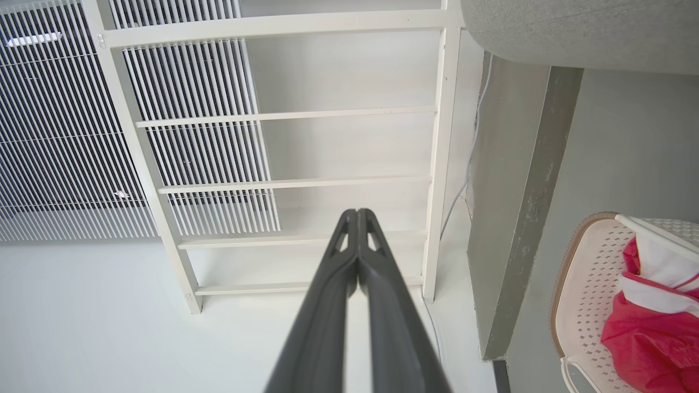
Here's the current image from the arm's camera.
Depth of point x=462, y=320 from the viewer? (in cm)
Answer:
92.6 cm, roughly.
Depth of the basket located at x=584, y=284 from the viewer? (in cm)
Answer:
43.6 cm, roughly.
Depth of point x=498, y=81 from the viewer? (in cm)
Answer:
73.3 cm, roughly.
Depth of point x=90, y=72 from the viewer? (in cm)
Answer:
77.8 cm, roughly.
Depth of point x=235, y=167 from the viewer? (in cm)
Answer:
80.5 cm, roughly.
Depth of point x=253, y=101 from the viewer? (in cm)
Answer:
74.0 cm, roughly.
